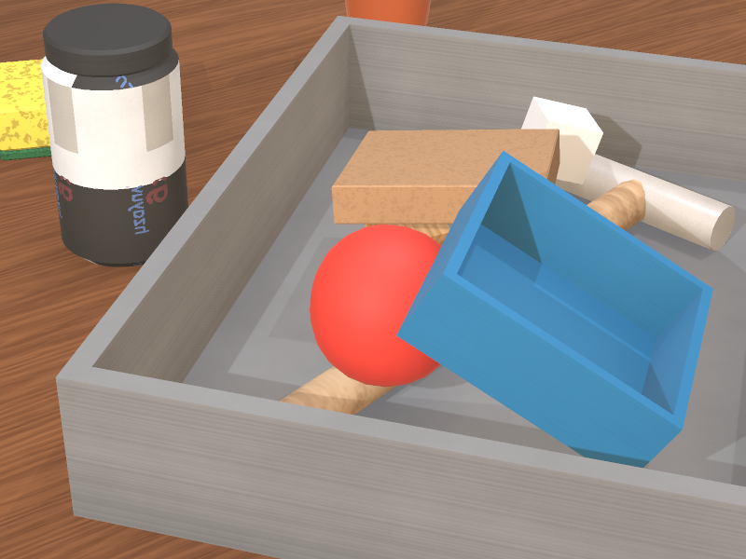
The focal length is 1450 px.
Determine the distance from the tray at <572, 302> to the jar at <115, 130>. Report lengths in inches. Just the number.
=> 10.1
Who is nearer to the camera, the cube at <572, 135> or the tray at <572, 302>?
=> tray
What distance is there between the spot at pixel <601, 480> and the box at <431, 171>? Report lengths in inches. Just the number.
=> 9.1
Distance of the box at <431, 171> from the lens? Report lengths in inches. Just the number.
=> 28.7
